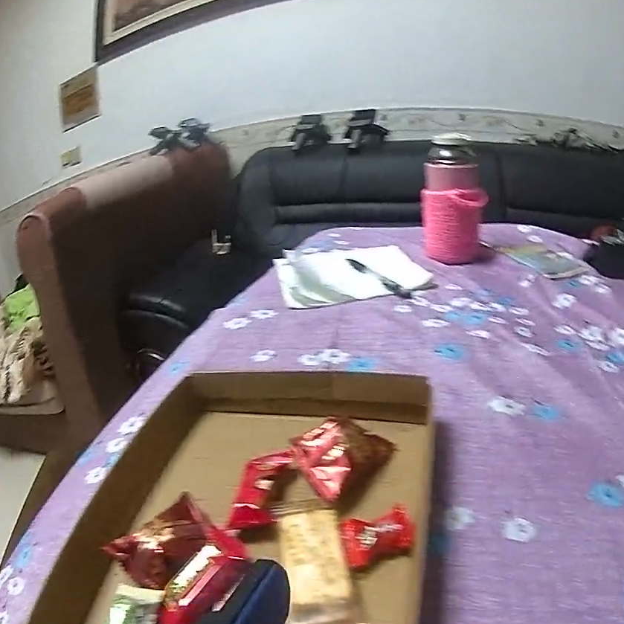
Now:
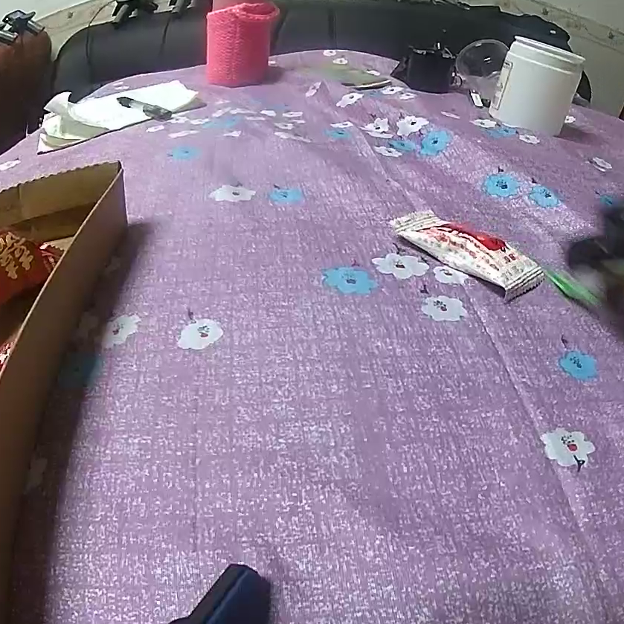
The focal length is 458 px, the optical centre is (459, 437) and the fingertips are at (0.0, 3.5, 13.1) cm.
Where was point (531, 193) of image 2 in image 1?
out of view
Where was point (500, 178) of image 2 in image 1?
out of view
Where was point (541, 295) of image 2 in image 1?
out of view
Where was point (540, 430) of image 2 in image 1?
out of view
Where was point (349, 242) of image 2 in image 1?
[601, 460]
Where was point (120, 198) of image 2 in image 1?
[430, 405]
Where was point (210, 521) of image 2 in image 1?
out of view
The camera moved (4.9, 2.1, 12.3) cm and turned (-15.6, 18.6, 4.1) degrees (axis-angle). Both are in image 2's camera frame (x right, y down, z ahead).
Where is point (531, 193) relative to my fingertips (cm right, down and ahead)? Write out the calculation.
Same point in image 1: out of view, so can't triangulate
Depth by eye ≈ 27.3 cm
Right of the camera ≈ 4.8 cm
Down from the camera ≈ -16.3 cm
From the fingertips = (right, down, depth) − fingertips = (4.8, -16.3, 27.3) − (0.0, 3.5, 13.1) = (4.8, -19.8, 14.2) cm
Would the fingertips close on that exact spot? no
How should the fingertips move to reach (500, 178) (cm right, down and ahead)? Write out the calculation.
Same point in image 1: out of view, so can't triangulate
Depth by eye ≈ 27.9 cm
Right of the camera ≈ 2.9 cm
Down from the camera ≈ -17.9 cm
From the fingertips = (right, down, depth) − fingertips = (2.9, -17.9, 27.9) − (0.0, 3.5, 13.1) = (2.9, -21.4, 14.8) cm
Would the fingertips close on that exact spot? no
